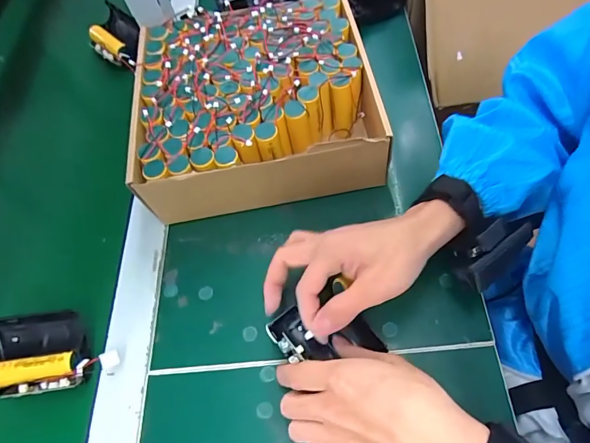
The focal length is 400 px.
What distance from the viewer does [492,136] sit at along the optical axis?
0.317 metres

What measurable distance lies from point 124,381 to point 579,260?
37.1cm

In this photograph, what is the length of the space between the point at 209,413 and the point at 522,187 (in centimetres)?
31.3

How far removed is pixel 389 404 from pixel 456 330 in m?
0.125

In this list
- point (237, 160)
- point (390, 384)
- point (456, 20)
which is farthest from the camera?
point (456, 20)

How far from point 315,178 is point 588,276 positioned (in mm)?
236

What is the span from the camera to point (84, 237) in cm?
94.3

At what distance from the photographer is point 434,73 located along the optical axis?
0.481 metres

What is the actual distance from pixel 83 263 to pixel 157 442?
74.2cm

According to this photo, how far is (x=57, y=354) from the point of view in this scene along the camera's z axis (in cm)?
35.4

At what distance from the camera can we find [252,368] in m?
0.348

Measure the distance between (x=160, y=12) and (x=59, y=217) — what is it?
57.0 cm

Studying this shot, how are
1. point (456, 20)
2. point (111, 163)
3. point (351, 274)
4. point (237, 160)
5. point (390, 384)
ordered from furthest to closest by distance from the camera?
point (111, 163), point (456, 20), point (237, 160), point (351, 274), point (390, 384)

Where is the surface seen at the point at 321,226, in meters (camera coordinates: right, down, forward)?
(0.028, 0.005, 0.414)

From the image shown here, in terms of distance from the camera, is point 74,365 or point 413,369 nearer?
point 413,369

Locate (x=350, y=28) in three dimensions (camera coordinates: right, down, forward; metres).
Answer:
(0.062, -0.210, 0.445)

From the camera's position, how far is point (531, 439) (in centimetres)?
33.7

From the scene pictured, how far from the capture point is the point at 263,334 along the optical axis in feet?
1.182

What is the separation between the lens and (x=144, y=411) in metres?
0.342

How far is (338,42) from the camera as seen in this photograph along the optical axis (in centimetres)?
43.0

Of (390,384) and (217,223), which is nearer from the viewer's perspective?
(390,384)

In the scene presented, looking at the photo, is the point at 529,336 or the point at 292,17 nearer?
the point at 529,336

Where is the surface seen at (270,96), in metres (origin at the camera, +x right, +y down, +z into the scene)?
(-0.024, -0.123, 0.406)
